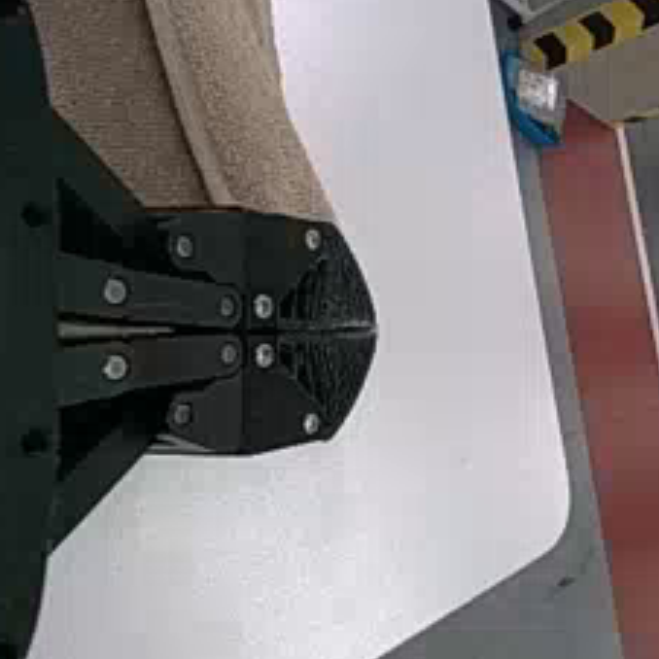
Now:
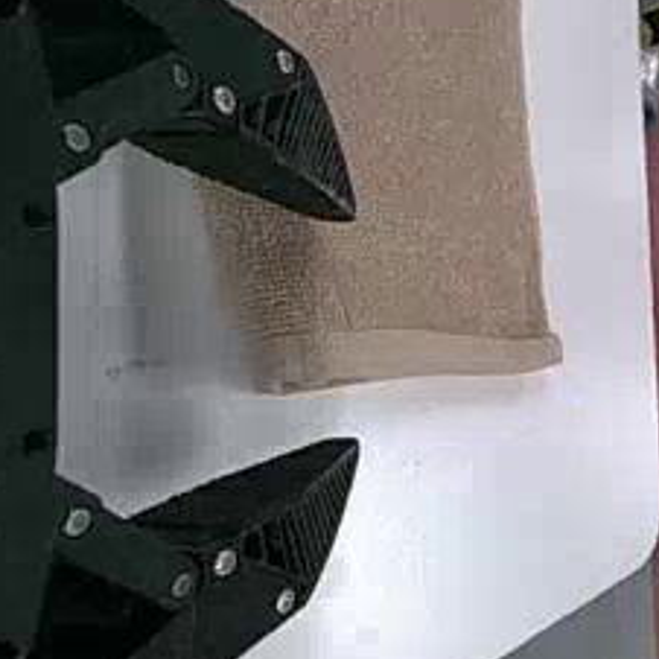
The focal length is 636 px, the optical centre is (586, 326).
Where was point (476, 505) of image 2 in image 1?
[348, 499]
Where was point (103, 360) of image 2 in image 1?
out of view
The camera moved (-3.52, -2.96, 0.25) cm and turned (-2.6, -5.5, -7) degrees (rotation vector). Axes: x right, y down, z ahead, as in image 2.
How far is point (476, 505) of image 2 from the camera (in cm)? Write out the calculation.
In image 1: (348, 499)
Lens distortion: small
Without the rotation = (348, 499) rotated by (2.6, 5.5, 7) degrees = (401, 438)
Disparity in x = 401 - 476 = -75 px
Pixels from centre = 401 - 586 = -185 px
Depth = (focal length * move right - pixels from centre * move ahead) / disparity = (636 * (-3.52) - (-185) * 0.25) / (-75) = (-2238.72 - (-46.25)) / (-75) = -2192.47 / (-75) = 29.2 cm
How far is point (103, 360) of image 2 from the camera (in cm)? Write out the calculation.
In image 1: out of view, so can't triangulate
Depth by eye ~ 17.4 cm
